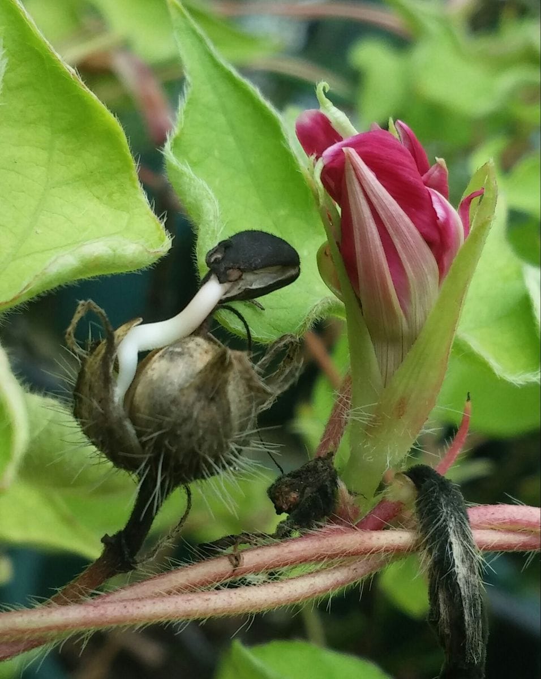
Can I get the width of the dried plant debris @ (174, 408), in centimeters? A rough figure will do.
1 centimetre
Hey, how wide's the pink magenta bloom, in centimeters? A rough figure will do.
1 centimetre
